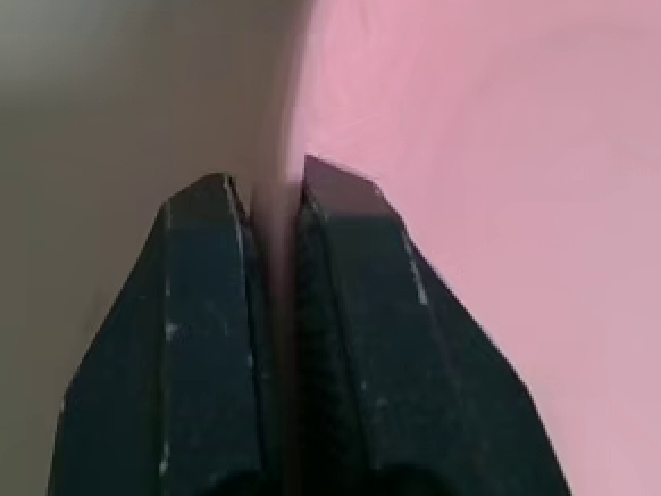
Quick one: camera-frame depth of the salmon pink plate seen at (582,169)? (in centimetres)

The salmon pink plate seen at (582,169) sits about 15.3 cm away.

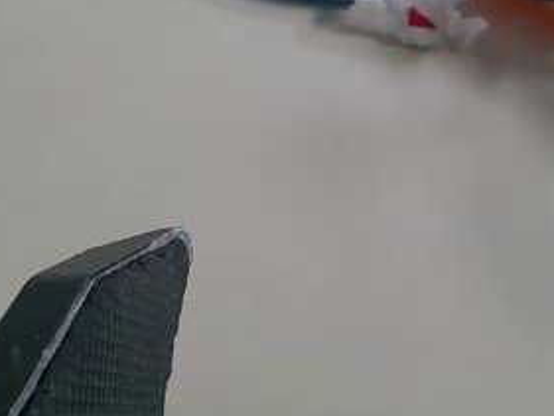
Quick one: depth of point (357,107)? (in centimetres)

Point (357,107) sits about 43.2 cm away.

